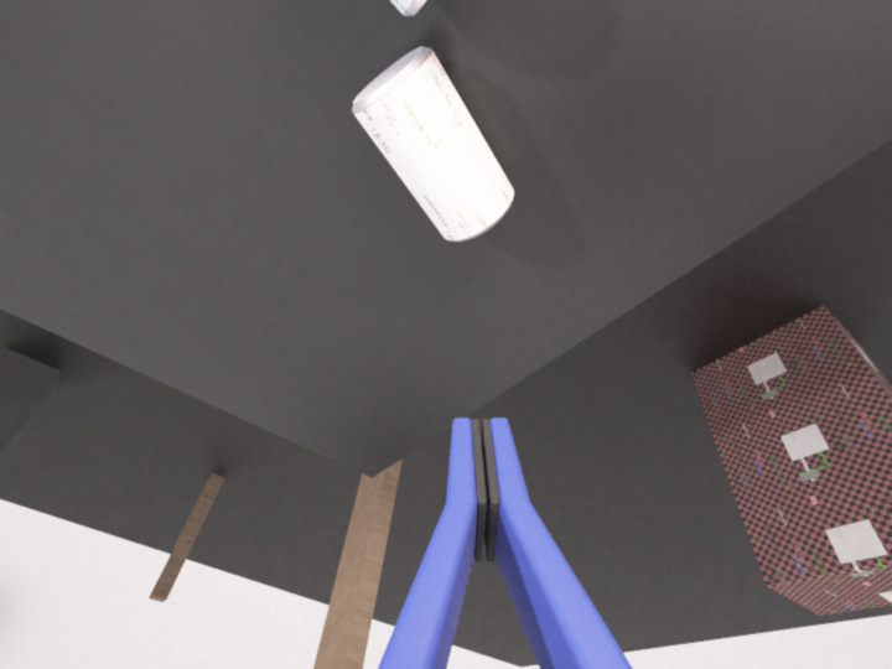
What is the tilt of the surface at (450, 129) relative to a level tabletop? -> 46°.
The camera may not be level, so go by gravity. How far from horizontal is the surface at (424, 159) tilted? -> 1°.
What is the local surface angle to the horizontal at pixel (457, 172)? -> 25°.
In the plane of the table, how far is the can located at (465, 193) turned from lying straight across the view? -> 57°.
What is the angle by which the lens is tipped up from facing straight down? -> 45°.
